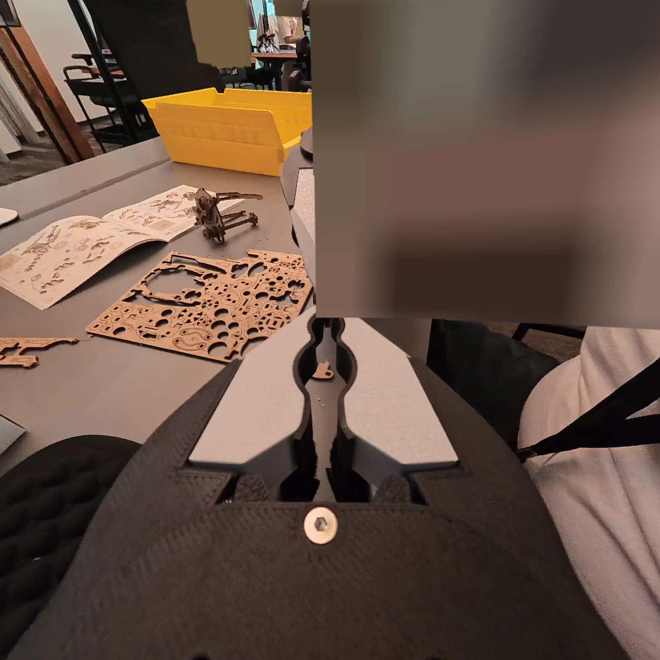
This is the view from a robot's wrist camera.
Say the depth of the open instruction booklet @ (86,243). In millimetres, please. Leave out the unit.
329
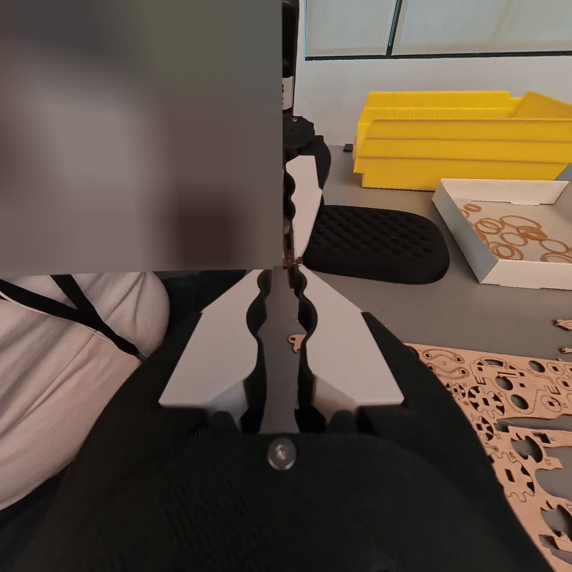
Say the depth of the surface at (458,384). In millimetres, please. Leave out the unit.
179
